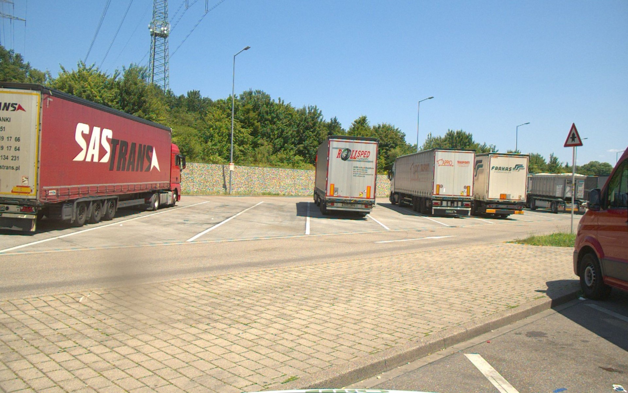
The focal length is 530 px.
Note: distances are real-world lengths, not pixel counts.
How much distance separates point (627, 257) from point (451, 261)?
13.4 feet

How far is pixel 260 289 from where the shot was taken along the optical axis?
7.34 metres

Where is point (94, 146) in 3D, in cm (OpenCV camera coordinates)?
(-774, -153, 1818)

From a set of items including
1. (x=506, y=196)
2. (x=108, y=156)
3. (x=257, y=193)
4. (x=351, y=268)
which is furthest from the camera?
(x=257, y=193)

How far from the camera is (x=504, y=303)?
7.09 m

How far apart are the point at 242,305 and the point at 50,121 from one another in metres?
11.3

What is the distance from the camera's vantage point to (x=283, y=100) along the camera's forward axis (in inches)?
2426

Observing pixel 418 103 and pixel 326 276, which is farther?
pixel 418 103

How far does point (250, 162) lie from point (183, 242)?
125 feet

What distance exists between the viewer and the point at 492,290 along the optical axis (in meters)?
8.00

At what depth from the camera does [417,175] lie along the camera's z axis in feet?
120

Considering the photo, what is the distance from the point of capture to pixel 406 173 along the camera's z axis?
134 ft

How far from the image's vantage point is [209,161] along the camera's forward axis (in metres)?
50.0

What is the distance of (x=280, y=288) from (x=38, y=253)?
24.6 feet

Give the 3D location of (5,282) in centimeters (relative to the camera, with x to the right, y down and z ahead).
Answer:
(-492, 133, 829)

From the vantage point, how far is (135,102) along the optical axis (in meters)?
44.6

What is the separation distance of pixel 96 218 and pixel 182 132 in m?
31.7

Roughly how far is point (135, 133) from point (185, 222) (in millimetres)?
4417

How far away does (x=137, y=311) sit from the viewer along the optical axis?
590 cm

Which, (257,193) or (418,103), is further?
(418,103)

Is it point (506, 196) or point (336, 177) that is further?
point (506, 196)

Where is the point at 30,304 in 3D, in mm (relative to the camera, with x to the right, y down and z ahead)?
(-3315, 1214, 6065)

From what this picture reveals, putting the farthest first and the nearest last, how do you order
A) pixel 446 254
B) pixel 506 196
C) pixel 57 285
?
pixel 506 196
pixel 446 254
pixel 57 285
